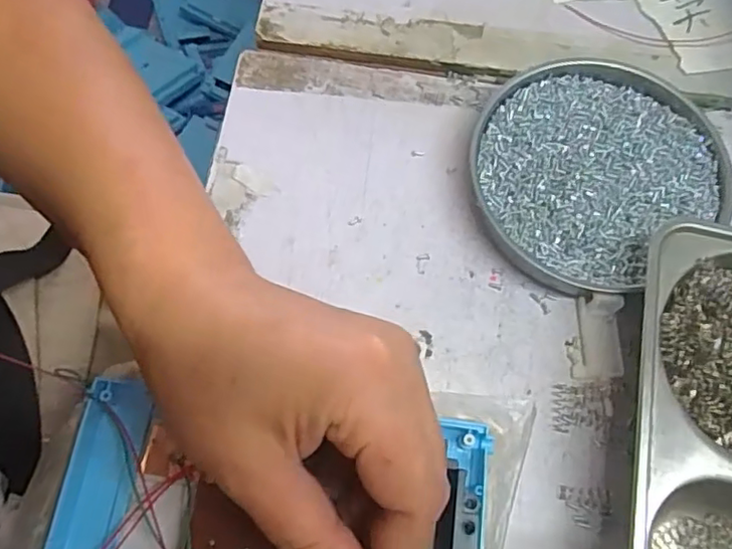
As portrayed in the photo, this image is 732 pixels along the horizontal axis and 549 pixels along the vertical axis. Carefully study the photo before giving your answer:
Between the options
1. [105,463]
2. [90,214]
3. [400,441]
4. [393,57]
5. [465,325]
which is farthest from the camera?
[393,57]

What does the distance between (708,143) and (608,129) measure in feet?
0.174

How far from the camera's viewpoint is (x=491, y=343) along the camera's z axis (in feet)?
1.019

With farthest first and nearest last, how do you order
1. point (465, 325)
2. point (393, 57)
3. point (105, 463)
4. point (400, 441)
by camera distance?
point (393, 57) → point (465, 325) → point (105, 463) → point (400, 441)

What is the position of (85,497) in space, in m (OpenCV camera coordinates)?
(-0.111, 0.088, 0.252)

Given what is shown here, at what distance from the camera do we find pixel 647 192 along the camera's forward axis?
32.4 centimetres

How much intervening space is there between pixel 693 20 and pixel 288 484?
1.212 ft

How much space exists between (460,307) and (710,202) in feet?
0.474

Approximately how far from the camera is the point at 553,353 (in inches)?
12.10

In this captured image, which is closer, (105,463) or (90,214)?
(90,214)

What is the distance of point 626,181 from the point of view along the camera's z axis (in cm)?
32.8

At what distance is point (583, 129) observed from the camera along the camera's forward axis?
1.118 feet

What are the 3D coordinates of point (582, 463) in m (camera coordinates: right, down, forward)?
(0.103, 0.090, 0.288)

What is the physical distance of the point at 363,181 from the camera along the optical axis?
34.1 centimetres

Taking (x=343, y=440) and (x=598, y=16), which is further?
(x=598, y=16)

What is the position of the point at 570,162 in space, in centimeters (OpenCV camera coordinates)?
(11.4, -6.2, 33.6)

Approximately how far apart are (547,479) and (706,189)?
0.175 meters

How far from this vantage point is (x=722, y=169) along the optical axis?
0.322m

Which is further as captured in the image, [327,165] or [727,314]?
[327,165]

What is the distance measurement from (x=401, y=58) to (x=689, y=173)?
6.89 inches

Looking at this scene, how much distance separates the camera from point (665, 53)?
364 millimetres

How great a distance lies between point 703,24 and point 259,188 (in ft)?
0.955

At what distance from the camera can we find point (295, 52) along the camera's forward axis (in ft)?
1.213
